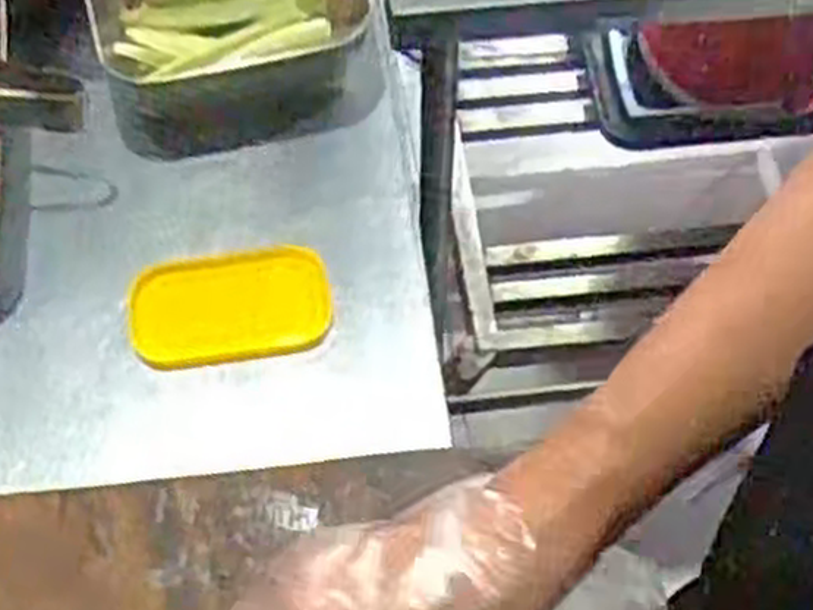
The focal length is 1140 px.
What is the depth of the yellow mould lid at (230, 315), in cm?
58.9
